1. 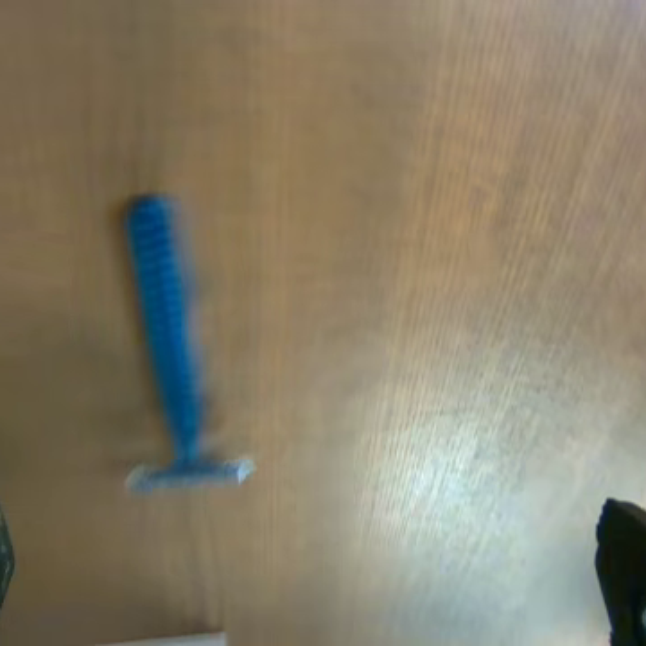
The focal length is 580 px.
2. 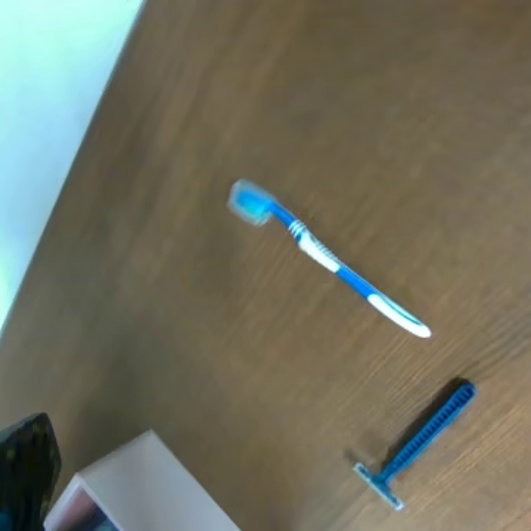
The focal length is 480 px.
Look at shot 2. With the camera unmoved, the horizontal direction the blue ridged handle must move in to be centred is left.
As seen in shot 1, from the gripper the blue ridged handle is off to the left.
